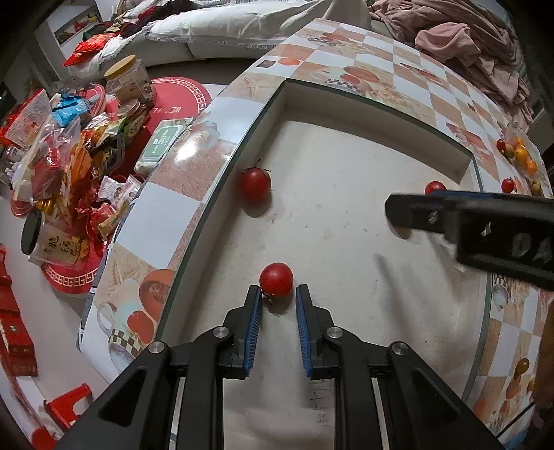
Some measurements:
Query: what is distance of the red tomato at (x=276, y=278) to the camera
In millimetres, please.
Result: 117 mm.
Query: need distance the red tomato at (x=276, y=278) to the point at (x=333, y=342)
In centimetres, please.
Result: 5.2 cm.
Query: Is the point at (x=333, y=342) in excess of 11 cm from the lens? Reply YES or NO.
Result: NO.
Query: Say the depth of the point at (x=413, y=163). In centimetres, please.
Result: 17.0 cm.
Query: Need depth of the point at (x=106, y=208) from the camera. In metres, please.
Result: 0.316 m.
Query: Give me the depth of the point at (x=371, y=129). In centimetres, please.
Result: 18.0 cm.
